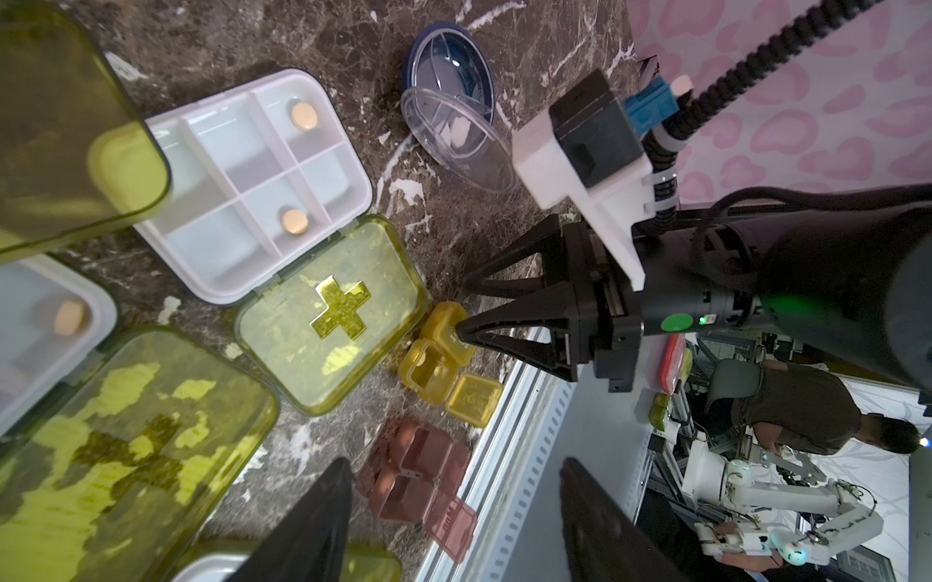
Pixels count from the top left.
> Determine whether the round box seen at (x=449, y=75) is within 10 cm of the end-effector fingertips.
No
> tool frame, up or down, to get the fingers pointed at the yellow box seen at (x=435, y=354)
down
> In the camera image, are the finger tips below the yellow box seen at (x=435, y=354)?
Yes
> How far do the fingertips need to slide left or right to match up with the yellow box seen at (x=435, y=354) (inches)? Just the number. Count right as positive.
-0.5
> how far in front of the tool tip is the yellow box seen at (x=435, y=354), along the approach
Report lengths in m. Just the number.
0.115
